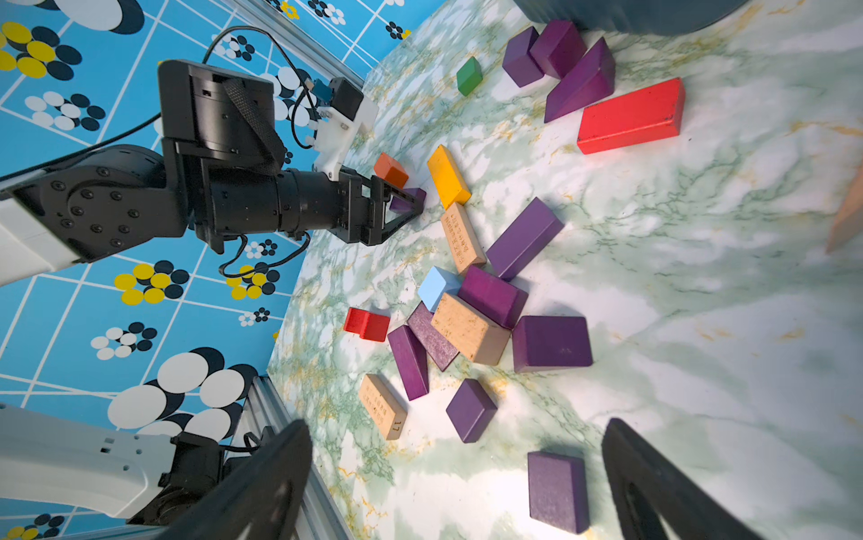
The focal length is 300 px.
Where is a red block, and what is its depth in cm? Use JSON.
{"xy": [639, 117], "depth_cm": 19.1}
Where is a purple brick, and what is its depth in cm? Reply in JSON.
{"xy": [535, 227], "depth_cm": 22.5}
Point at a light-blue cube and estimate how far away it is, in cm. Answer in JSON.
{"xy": [442, 282], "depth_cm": 25.9}
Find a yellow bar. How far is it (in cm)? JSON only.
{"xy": [447, 178], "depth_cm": 32.3}
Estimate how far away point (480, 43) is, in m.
0.384
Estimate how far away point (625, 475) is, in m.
0.080
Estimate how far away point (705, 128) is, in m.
0.176
